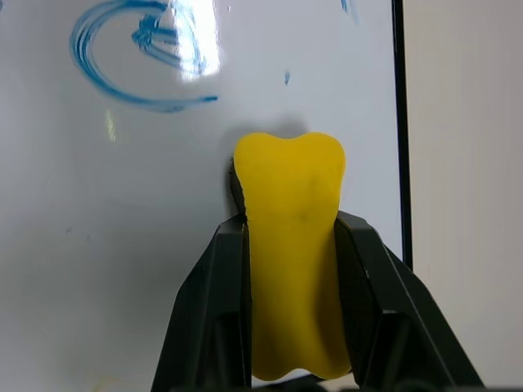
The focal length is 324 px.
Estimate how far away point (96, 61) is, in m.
0.09
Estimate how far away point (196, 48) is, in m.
0.09
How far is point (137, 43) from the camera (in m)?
0.09
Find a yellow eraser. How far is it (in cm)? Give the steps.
Position in the image: (291, 245)
Edge pixels: (289, 138), (294, 368)
Span in the image = √((294 − 289)² + (368 − 138)²) = 230 px
Real span ≈ 5.9 cm
Depth = focal length × real span ÷ span in the image = 324 × 5.9 ÷ 230 = 8.3 cm
